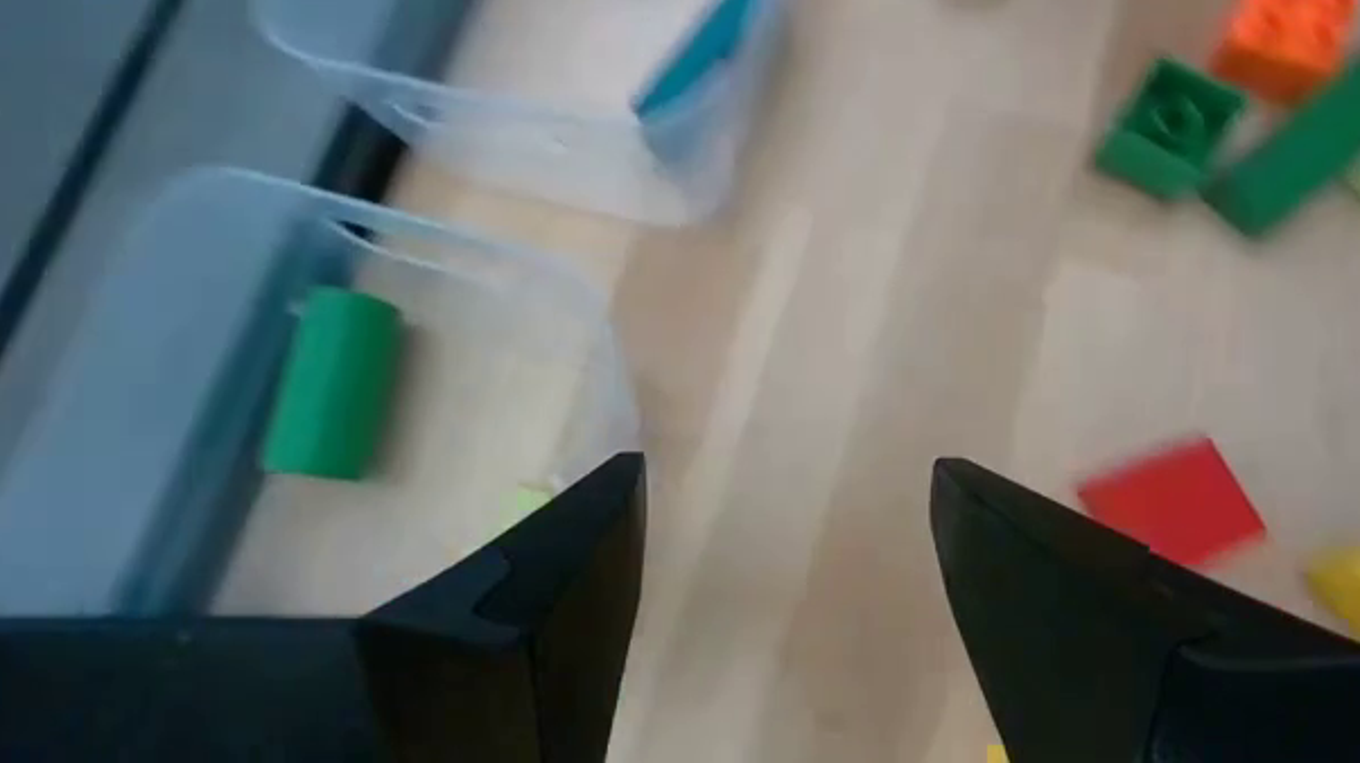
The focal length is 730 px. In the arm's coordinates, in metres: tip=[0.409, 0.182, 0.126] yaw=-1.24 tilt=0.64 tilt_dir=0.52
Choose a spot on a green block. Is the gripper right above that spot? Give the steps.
Green block: at (328, 384)
Spot straight below the gripper: (796, 534)
Error right in the picture ≈ -0.148 m
Error up in the picture ≈ 0.047 m
Picture right, in the arm's axes = (cos(yaw), sin(yaw)) = (cos(-1.24), sin(-1.24)) = (0.325, -0.946)
Picture up, in the arm's axes = (-sin(yaw), cos(yaw)) = (0.946, 0.325)
Move = error right * picture right + error up * picture up = -0.148 * (0.325, -0.946) + 0.047 * (0.946, 0.325) = (-0.004, 0.155) m
Goal = tip + move = (0.409, 0.182) + (-0.004, 0.155) = (0.405, 0.337) m
Length of the move = sqrt((-0.004)^2 + 0.155^2) = 0.155 m
Lined up (within 0.02 m)? 0.155 >= 0.02, so no
